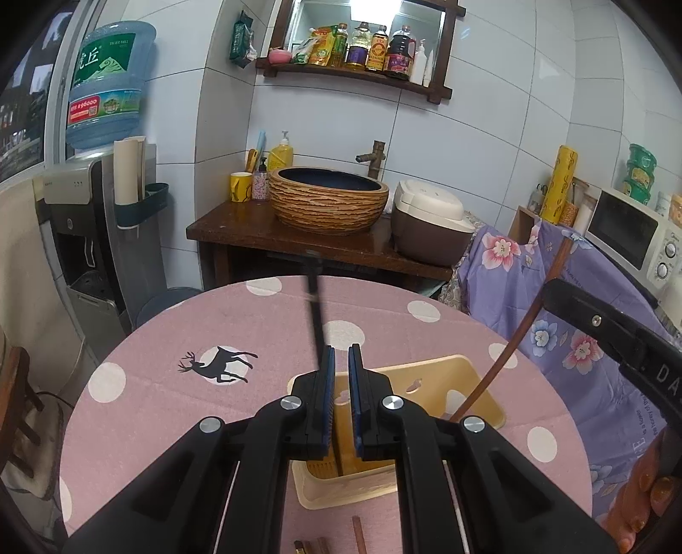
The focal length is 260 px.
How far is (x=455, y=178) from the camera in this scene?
98.7 centimetres

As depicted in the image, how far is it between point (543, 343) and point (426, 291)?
1.629ft

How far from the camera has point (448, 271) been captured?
0.702 m

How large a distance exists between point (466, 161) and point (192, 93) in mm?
1051

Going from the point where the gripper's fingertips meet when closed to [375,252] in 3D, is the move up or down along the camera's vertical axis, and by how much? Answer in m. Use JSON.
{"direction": "up", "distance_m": 0.127}

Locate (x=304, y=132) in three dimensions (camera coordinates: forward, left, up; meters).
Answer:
(0.913, 0.149, 0.617)

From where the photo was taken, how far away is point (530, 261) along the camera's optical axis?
687 millimetres

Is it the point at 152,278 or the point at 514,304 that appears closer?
the point at 514,304

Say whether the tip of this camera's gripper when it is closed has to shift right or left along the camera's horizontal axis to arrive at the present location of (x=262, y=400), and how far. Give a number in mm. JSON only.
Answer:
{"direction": "left", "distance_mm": 97}

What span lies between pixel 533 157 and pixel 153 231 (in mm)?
1595

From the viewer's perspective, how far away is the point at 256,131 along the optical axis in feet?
2.972

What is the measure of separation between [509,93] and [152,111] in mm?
1369

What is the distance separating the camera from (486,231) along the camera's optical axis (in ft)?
2.373

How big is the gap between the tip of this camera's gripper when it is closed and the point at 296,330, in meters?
0.285

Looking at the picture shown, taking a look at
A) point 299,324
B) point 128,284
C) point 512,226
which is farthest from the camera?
point 512,226

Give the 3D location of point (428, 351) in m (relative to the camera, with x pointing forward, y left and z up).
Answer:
(0.411, -0.145, -0.110)

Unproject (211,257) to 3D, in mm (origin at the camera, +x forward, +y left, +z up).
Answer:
(826, 453, 100)

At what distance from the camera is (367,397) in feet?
0.279

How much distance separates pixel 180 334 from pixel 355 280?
14.16 inches

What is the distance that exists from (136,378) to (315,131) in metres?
1.003

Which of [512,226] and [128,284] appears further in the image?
[512,226]

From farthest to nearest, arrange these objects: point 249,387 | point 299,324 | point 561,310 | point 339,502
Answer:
point 299,324 > point 249,387 > point 339,502 > point 561,310

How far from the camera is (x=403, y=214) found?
64.4cm

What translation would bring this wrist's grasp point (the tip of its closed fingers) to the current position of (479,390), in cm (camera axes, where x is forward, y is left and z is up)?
(2.6, -9.8, -3.9)

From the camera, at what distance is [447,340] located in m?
0.441

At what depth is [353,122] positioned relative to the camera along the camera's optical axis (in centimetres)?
88.6

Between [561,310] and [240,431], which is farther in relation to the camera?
[561,310]
